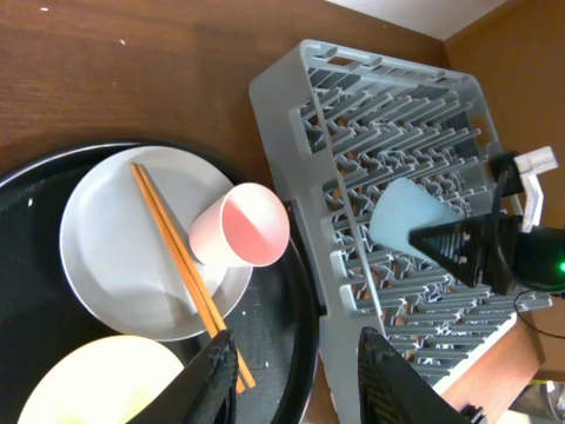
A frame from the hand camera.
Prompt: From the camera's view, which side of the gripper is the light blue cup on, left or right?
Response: right

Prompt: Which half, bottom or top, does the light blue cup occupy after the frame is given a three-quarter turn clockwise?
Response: top

